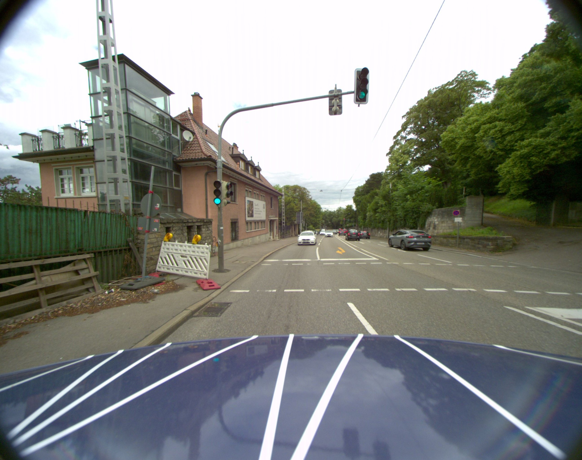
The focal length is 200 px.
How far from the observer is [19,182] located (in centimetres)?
2370

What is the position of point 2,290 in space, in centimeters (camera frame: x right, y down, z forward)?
(-444, 89, 314)

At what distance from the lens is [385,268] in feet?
27.7

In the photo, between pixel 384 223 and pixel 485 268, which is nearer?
pixel 485 268

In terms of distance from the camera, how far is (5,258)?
329cm

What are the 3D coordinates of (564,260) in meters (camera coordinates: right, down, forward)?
(12.84, 1.32, 9.64)

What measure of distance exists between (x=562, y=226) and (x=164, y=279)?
24681 mm

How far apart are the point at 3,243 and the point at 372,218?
48041mm

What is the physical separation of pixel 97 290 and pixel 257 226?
16173 mm

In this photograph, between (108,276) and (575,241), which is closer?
(108,276)

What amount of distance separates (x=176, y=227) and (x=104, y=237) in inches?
109

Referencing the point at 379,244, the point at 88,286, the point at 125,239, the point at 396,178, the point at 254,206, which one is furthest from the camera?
the point at 396,178

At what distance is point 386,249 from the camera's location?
1691 cm

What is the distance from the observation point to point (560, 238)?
12.4 metres

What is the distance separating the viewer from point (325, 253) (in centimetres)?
1421

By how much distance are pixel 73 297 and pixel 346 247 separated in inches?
671

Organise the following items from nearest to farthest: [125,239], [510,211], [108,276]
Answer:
[108,276]
[125,239]
[510,211]

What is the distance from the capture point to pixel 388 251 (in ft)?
49.7

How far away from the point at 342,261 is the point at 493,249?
1001 cm

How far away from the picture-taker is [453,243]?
53.8 feet

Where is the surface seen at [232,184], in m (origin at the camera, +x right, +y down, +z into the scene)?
(-4.59, -3.60, 15.59)

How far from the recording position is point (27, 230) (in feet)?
11.6

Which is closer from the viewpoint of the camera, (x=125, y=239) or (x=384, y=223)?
(x=125, y=239)
